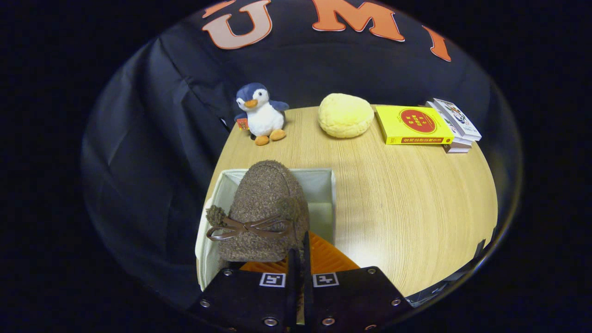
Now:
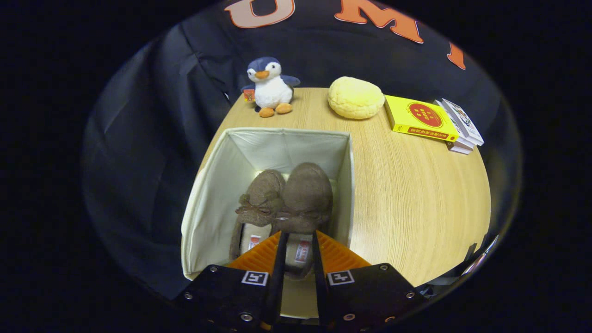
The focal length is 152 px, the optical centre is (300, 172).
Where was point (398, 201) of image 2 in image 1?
[395, 215]
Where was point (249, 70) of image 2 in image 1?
[238, 100]
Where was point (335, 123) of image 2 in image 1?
[327, 145]
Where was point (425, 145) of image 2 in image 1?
[421, 153]
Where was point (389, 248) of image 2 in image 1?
[389, 260]
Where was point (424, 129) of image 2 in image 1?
[417, 137]
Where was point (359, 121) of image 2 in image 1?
[351, 139]
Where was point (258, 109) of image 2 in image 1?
[253, 137]
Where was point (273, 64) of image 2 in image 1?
[259, 92]
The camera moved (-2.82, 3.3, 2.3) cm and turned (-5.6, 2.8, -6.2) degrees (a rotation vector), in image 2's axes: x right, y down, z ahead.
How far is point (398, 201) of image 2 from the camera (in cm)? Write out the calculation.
In image 1: (395, 215)
Lens distortion: too large to triangulate
Depth by eye ≈ 29.4 cm
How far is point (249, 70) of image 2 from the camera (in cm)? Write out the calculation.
In image 1: (238, 100)
Lens distortion: too large to triangulate
Depth by eye ≈ 30.8 cm
